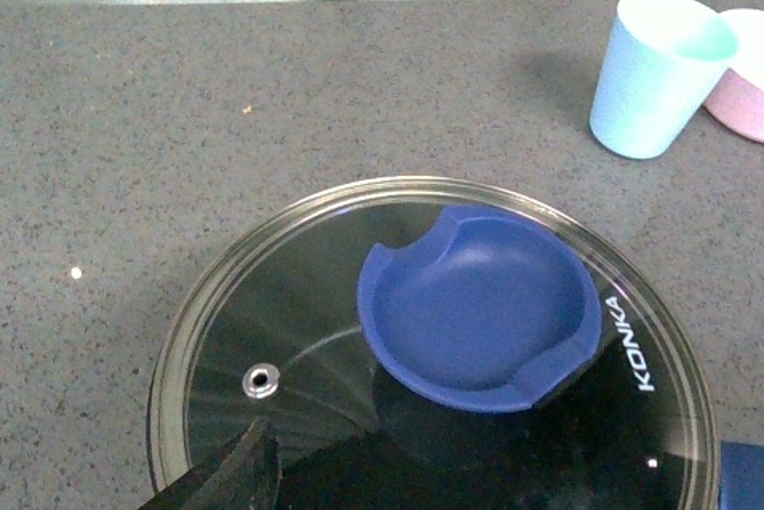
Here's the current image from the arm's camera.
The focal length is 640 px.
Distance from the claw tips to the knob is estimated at 6.9 cm.
